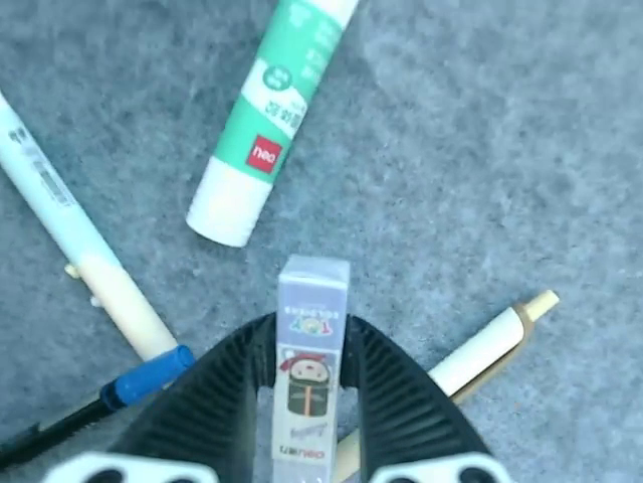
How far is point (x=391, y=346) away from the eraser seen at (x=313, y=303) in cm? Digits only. 2.1
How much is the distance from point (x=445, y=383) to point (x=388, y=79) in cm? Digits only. 10.0
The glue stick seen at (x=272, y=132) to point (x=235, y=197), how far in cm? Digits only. 2.2
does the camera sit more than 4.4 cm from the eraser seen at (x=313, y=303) yes
